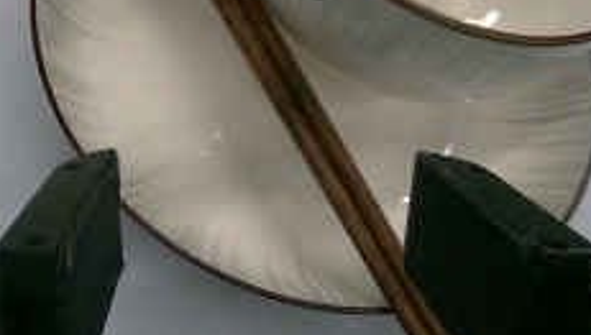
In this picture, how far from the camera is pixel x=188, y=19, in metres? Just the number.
0.19
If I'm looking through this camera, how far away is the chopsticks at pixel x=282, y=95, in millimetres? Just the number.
153
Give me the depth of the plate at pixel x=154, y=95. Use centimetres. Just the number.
17
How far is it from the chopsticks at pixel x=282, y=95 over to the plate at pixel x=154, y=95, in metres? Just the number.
0.05
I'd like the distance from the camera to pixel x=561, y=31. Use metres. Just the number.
0.17
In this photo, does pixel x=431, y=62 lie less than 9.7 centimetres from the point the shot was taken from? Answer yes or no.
No.
